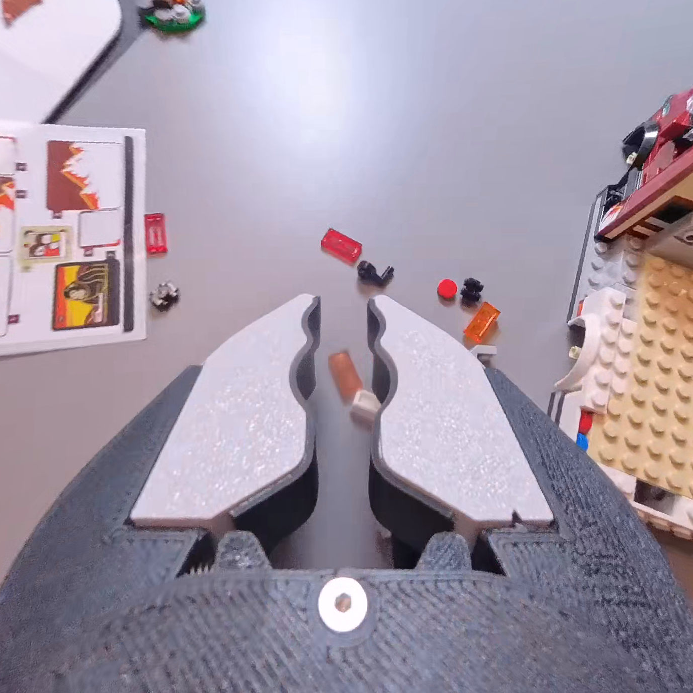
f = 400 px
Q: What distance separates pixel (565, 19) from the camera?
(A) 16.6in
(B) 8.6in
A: B
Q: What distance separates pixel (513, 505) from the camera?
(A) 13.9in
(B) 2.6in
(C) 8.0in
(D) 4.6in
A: B
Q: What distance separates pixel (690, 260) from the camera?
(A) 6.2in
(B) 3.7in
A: A
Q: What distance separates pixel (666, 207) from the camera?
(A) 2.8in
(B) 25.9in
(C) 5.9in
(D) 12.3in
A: C
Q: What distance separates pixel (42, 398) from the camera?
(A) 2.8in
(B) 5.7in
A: B
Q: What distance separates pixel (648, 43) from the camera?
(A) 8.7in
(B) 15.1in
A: A
